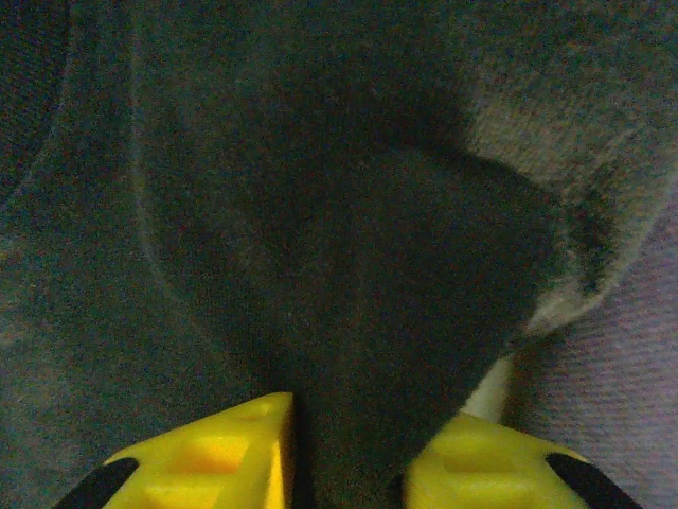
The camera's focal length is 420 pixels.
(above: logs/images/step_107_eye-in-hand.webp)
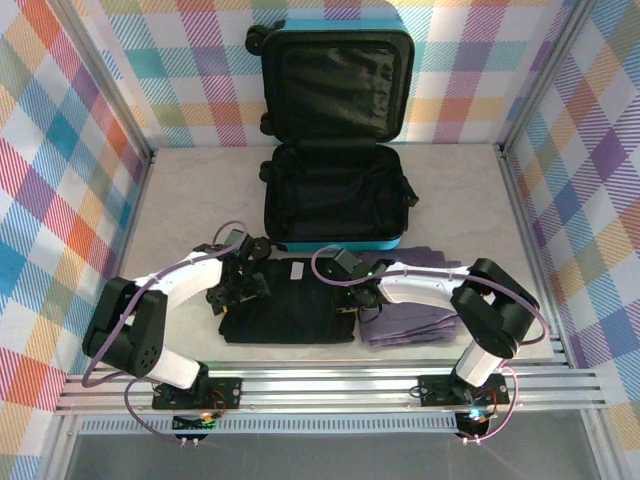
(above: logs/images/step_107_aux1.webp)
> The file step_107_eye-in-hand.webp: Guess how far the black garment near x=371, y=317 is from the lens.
That's 71 mm.
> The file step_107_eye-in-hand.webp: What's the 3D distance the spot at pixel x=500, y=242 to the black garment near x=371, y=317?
24 mm
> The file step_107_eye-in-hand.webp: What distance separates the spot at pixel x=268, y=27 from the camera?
It's roughly 77 mm from the lens.
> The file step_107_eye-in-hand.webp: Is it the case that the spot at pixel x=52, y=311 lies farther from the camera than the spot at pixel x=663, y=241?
Yep
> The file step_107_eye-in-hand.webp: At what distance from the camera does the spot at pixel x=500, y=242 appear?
About 60 mm.
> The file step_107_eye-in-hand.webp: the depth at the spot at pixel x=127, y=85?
Around 97 mm.
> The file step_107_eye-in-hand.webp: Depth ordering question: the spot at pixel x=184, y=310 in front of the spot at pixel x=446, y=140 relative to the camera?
Nope
